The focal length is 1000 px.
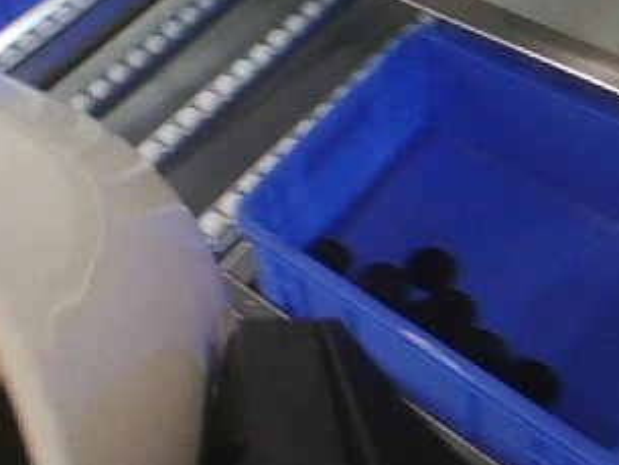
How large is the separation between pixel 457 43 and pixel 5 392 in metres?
1.07

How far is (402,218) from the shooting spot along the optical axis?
1156 millimetres

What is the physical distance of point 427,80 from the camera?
46.08 inches

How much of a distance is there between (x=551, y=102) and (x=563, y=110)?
1.5 centimetres

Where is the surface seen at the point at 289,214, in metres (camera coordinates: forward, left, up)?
(1.087, 0.021, 0.019)

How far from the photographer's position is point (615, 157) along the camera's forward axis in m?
1.09

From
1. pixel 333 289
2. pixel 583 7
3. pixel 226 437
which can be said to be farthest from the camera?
pixel 333 289

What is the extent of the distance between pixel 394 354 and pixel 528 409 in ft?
0.42

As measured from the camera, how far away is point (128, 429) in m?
0.09

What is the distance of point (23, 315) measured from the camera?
79 mm

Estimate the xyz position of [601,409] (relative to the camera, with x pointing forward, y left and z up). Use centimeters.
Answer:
(102.4, -27.0, -16.2)

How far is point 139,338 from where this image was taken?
0.318ft

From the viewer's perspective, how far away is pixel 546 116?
1.11 m

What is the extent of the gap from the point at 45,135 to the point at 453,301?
968 millimetres

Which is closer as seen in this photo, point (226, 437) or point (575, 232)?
point (226, 437)

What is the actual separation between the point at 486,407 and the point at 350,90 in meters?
0.35

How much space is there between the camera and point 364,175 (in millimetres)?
1166

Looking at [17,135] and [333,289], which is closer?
[17,135]

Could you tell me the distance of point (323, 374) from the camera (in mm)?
107

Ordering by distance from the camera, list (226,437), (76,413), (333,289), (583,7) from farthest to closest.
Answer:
(333,289), (583,7), (226,437), (76,413)

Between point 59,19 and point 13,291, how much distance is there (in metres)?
1.43

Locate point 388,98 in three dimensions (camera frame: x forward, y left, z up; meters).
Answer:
(1.137, -0.089, 0.150)

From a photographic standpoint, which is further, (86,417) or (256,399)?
(256,399)
